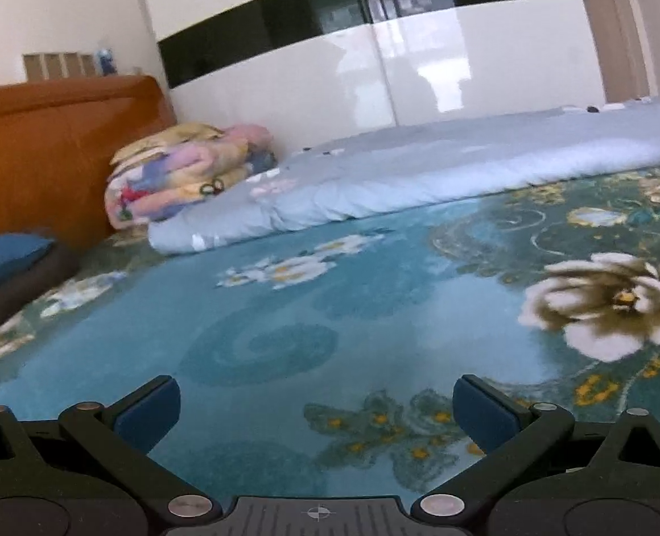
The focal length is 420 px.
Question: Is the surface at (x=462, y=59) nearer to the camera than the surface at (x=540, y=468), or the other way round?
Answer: the surface at (x=540, y=468)

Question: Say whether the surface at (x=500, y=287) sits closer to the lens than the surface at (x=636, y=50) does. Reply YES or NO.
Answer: YES

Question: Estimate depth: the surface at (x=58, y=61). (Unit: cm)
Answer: 126 cm

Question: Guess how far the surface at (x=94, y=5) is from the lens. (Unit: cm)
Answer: 144 cm

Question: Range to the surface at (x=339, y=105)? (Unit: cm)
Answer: 185 cm

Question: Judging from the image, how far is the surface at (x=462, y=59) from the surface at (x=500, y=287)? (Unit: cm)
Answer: 170 cm

